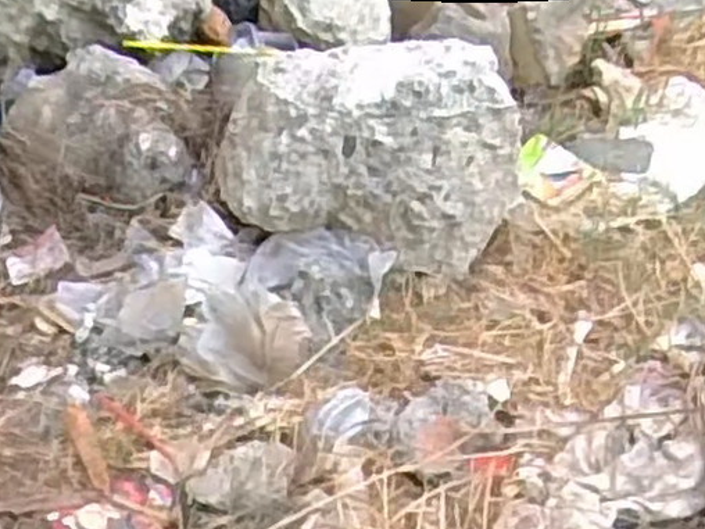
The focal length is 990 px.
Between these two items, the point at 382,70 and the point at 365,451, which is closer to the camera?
the point at 365,451

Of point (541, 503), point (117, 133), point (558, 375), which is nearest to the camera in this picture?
point (541, 503)

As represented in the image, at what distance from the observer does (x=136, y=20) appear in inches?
49.74

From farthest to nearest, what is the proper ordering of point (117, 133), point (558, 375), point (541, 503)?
point (117, 133)
point (558, 375)
point (541, 503)

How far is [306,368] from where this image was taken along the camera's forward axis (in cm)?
99.8

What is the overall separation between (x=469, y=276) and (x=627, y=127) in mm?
311

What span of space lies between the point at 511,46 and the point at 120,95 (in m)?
0.49

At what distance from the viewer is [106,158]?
1172 mm

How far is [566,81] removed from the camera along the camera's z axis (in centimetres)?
126.1

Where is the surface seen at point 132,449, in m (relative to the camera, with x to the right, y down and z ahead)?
(-0.213, 0.179, 0.959)

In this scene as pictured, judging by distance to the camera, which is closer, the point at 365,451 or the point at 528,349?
the point at 365,451

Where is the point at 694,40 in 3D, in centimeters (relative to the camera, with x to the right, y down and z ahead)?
(46.9, -30.6, 136.9)

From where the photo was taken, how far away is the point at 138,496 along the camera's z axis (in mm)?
927

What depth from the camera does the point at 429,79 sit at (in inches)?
39.69

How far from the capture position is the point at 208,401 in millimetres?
1006

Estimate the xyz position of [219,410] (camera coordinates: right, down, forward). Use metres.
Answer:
(-0.133, 0.146, 0.995)

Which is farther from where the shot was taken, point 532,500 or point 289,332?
point 289,332

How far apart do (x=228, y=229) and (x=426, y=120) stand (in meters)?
0.30

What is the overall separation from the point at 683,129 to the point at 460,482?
57.4 cm

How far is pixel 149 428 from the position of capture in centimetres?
98.5

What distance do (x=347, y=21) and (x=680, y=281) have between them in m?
0.54

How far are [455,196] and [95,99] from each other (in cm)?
46.6

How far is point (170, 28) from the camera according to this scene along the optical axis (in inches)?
50.25
